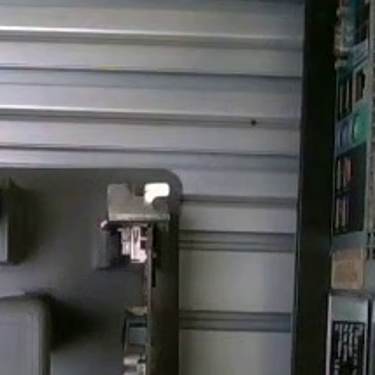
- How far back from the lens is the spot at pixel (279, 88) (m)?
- About 0.364 m.
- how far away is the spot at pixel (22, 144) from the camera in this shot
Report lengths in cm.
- About 34.3 cm.
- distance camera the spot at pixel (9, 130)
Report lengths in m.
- About 0.343 m.
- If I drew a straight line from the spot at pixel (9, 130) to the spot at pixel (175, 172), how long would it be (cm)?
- About 8.6 cm.
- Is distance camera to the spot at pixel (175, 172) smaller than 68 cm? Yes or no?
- Yes.
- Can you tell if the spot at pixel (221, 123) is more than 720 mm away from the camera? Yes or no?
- No.
